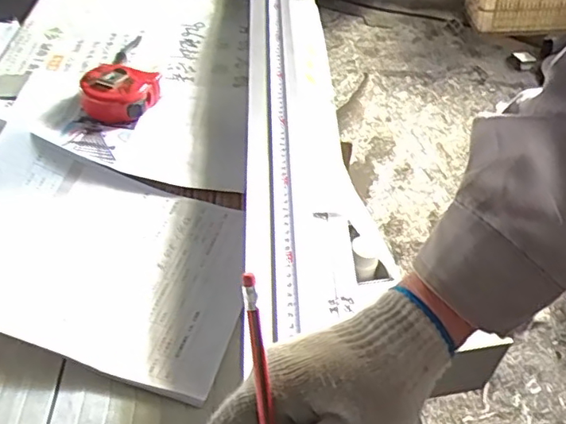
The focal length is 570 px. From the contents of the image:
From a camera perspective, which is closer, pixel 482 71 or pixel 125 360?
pixel 125 360

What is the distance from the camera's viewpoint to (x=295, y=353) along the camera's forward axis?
12.42 inches

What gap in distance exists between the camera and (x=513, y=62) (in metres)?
2.186

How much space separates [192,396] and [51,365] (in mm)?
114

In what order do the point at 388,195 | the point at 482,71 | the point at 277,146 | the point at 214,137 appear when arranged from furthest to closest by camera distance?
the point at 482,71
the point at 388,195
the point at 214,137
the point at 277,146

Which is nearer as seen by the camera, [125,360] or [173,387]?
[173,387]

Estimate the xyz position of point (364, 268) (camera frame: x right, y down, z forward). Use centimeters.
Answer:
(10.1, 7.1, 70.8)

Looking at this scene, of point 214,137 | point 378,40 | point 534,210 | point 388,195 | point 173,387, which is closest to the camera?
point 534,210

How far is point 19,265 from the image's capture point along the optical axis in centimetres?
56.6

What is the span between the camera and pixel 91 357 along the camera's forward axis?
1.744ft

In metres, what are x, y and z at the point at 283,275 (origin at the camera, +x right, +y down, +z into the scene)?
(0.000, 0.052, 0.471)

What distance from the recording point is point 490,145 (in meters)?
0.352

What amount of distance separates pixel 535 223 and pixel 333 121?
0.483 meters

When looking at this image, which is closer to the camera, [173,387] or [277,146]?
[173,387]

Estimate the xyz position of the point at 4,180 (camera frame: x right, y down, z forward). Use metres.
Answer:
(-0.287, -0.032, 0.587)

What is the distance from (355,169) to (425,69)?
63.6 cm

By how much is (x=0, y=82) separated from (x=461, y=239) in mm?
683

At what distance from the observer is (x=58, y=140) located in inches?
26.88

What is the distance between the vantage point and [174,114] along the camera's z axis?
2.383ft

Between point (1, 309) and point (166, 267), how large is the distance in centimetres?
15.8

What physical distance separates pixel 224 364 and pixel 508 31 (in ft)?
6.875

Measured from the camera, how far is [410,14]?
8.014ft

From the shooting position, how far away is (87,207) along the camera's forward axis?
0.601 metres
